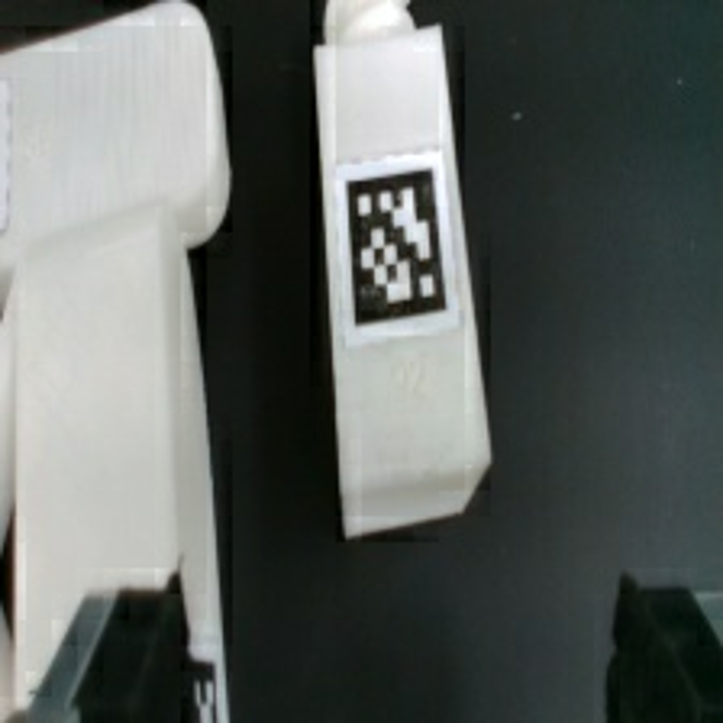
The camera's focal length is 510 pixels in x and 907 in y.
Prompt: Need depth of the surface at (133, 569) from the camera.
Response: 95 mm

Prompt: What is the depth value of the surface at (237, 295)?
Response: 139 mm

Prompt: From this vantage point, how far off is the surface at (234, 334)?
Response: 137 mm

Prompt: What's the camera depth reading for the surface at (372, 576)?
Response: 125 mm

Prompt: Camera distance of the surface at (511, 204)?
Response: 146 mm

Prompt: Given 54 mm, is the surface at (459, 363) nearer the camera than that? Answer yes or no.
Response: No

Prompt: What's the distance to the surface at (417, 85) from the camera position?
Response: 118 mm

Prompt: From the surface at (237, 295), how far is the surface at (133, 569)?
Response: 54 mm

